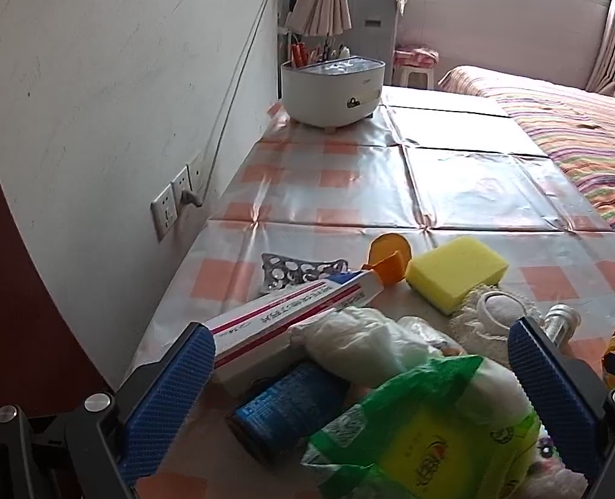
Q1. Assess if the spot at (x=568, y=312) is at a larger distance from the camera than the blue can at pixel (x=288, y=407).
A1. yes

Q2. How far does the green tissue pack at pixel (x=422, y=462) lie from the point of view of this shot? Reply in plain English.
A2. 6.2 inches, roughly.

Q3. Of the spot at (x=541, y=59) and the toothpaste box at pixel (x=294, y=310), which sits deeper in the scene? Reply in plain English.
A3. Probably the spot at (x=541, y=59).

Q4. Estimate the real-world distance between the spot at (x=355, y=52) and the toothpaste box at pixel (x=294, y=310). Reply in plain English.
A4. ~80.2 inches

